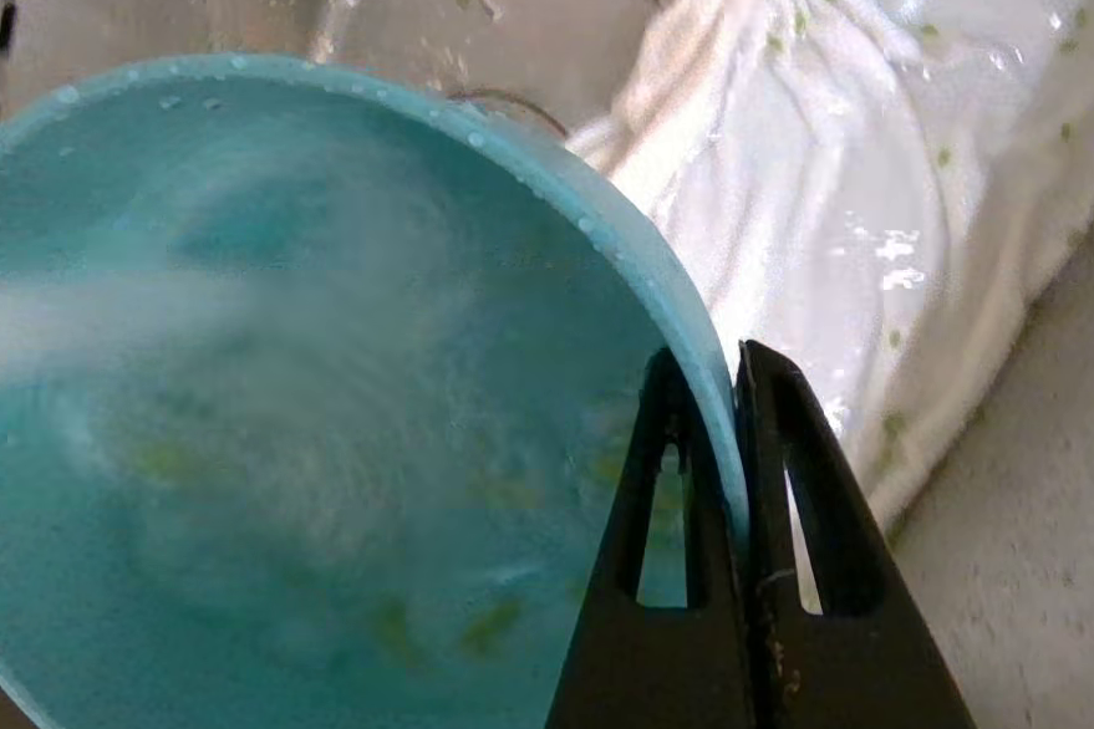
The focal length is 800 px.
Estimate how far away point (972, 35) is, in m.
0.39
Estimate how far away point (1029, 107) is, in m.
0.40
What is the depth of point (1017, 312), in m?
0.41
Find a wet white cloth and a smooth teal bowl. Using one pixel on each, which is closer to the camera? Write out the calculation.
Wet white cloth: at (869, 133), depth ≈ 39.8 cm
Smooth teal bowl: at (254, 531), depth ≈ 16.0 cm
Comparison: 16.0 < 39.8
Answer: smooth teal bowl
